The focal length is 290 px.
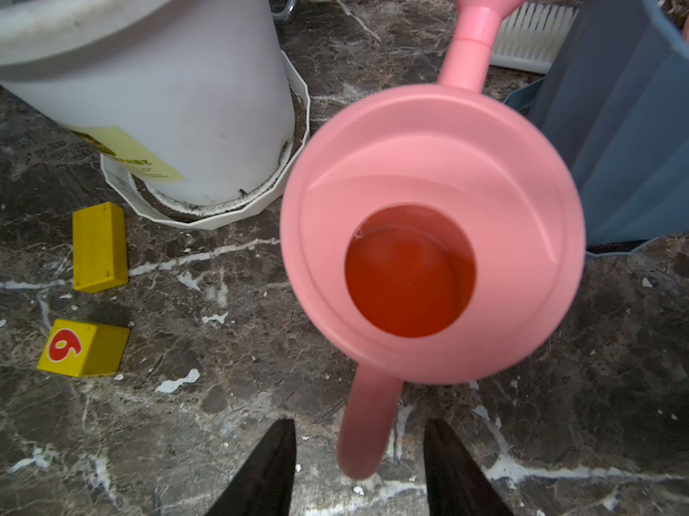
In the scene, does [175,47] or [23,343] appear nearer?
[175,47]

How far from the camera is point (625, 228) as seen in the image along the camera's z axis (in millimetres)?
148

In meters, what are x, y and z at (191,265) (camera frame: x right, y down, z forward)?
(-0.114, 0.006, 0.221)

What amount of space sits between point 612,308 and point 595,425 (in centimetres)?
7.2

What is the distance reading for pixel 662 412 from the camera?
16.9 centimetres

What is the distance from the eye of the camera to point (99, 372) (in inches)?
7.54

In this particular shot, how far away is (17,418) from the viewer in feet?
0.666

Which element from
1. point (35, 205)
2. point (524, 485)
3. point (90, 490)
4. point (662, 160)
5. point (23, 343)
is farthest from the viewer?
point (35, 205)

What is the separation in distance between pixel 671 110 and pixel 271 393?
23.3cm

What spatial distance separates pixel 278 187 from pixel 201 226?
0.206 feet

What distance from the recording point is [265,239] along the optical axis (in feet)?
0.726

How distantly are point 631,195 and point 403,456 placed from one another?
178mm

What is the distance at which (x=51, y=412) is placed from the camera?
20.2 cm

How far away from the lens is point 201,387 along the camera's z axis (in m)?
0.198

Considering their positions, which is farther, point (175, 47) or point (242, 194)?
point (242, 194)

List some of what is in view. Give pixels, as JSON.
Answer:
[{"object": "pink watering can", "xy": [432, 179]}]

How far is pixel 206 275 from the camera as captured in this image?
0.218 m

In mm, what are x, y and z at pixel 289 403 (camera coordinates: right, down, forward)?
(-36, 89, 189)
